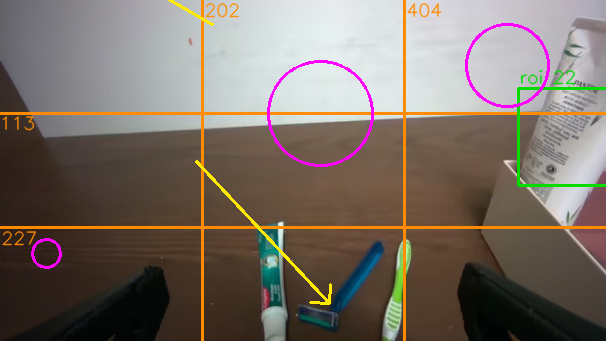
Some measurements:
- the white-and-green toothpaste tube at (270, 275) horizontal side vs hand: Left.
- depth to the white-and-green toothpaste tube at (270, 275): 0.281 m.
